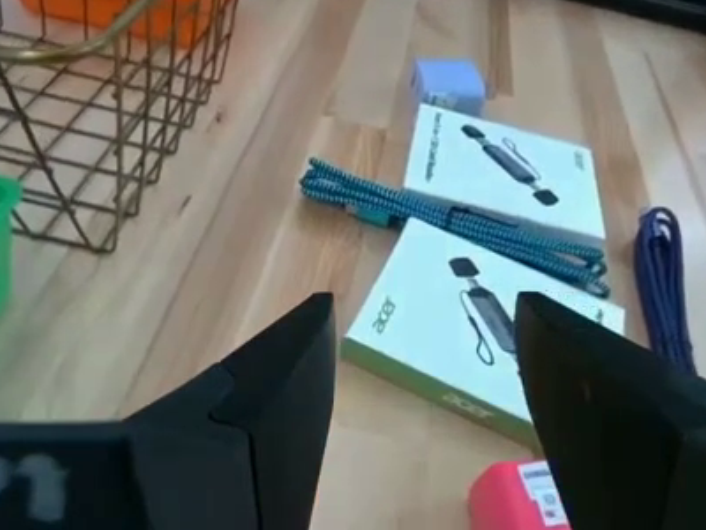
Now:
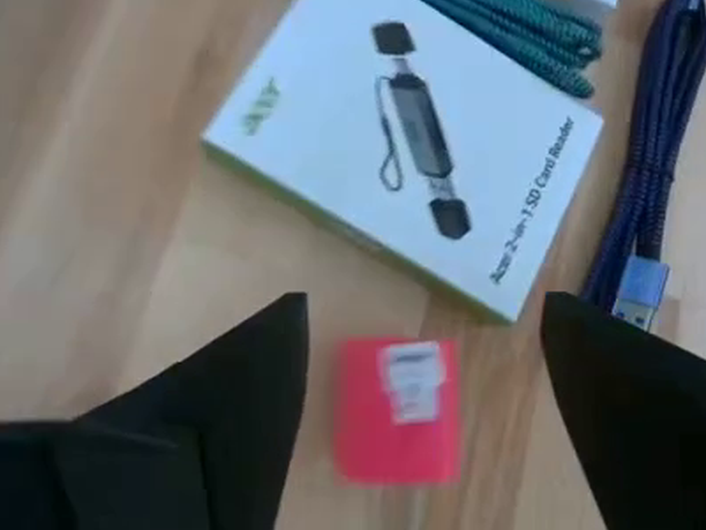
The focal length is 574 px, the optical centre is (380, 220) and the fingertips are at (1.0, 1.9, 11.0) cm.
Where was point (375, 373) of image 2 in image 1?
[516, 487]
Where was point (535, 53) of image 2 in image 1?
[562, 270]
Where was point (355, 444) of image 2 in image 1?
out of view
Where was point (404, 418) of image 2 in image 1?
[550, 521]
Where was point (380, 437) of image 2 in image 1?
out of view
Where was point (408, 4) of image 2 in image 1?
[468, 247]
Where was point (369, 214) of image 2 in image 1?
[475, 385]
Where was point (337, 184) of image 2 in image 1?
[448, 363]
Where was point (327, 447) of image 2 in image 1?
out of view
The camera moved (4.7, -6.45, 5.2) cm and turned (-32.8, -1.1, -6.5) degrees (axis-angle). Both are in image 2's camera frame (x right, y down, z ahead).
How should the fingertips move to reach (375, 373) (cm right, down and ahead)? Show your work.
In image 1: (516, 487)
Lens distortion: small
Corrected for the turn = (516, 487) rotated by (32.8, 1.1, 6.5) degrees = (505, 155)
Disparity in y = 155 - 373 = -218 px
Pixels from centre = 155 - 220 = -65 px
Depth = (focal length * move down - pixels from centre * move ahead) / disparity = (574 * (-6.45) - (-65) * 5.2) / (-218) = (-3702.3 - (-338)) / (-218) = -3364.3 / (-218) = 15.4 cm
Right of the camera = (x - centre x) * depth / focal length = (375 - 380) * 15.4 / 574 = -0.1 cm
Down from the camera = (y - centre y) * depth / focal length = (373 - 220) * 15.4 / 574 = 4.1 cm
From the fingertips = (right, down, depth) - fingertips = (-0.1, 4.1, 15.4) - (1.0, 1.9, 11.0) = (-1.1, 2.2, 4.4) cm
If I closed now, would that point be between the fingertips? no
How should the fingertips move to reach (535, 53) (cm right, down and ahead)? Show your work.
In image 1: (562, 270)
Lens distortion: small
Corrected for the turn = (562, 270) rotated by (32.8, 1.1, 6.5) degrees = (609, -57)
Disparity in y = -57 - 53 = -110 px
Pixels from centre = -57 - 220 = -277 px
Depth = (focal length * move down - pixels from centre * move ahead) / disparity = (574 * (-6.45) - (-277) * 5.2) / (-110) = (-3702.3 - (-1440.4)) / (-110) = -2261.9 / (-110) = 20.6 cm
Right of the camera = (x - centre x) * depth / focal length = (535 - 380) * 20.6 / 574 = 5.6 cm
Down from the camera = (y - centre y) * depth / focal length = (53 - 220) * 20.6 / 574 = -6.0 cm
From the fingertips = (right, down, depth) - fingertips = (5.6, -6.0, 20.6) - (1.0, 1.9, 11.0) = (4.6, -7.9, 9.6) cm
If I closed now, would that point be between the fingertips? no
